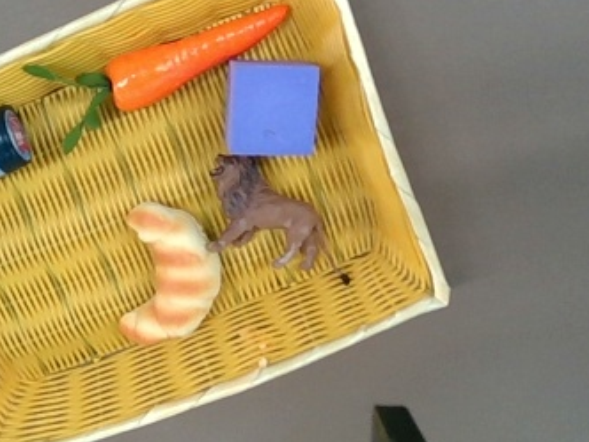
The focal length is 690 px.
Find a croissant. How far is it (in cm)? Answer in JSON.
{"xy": [188, 270], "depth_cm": 52.3}
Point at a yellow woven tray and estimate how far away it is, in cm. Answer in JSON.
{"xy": [7, 279], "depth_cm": 56.0}
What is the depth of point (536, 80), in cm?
52.9
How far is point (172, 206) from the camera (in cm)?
54.3
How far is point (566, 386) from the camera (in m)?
0.578
